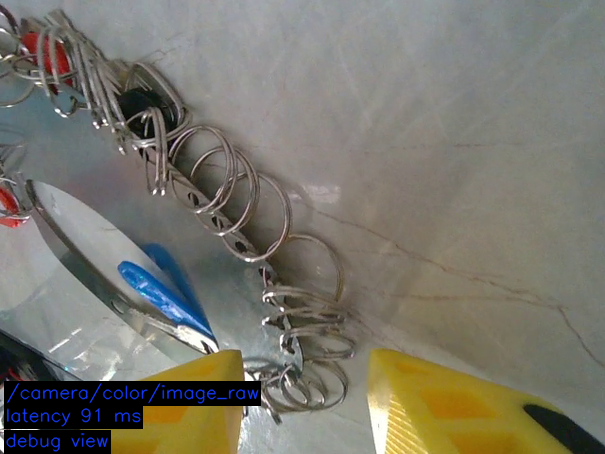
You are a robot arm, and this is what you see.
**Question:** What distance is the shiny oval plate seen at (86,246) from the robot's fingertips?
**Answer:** 13.1 cm

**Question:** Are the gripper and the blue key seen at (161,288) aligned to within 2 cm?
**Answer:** No

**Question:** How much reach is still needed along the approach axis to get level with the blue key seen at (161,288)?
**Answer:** 5.2 cm

